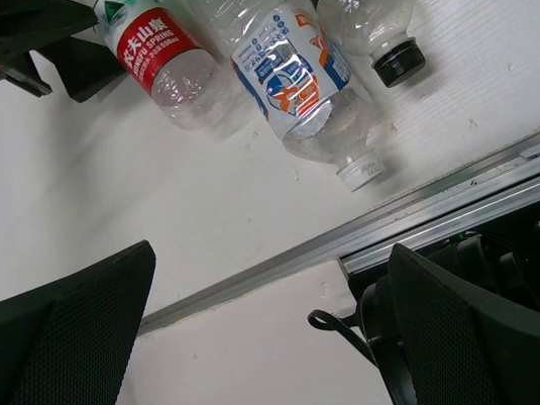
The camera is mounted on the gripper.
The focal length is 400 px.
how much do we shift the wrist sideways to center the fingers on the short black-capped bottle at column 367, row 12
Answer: right: 2.2 inches
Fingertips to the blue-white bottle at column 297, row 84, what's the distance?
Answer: 5.8 inches
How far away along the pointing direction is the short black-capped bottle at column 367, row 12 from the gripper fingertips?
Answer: 6.4 inches
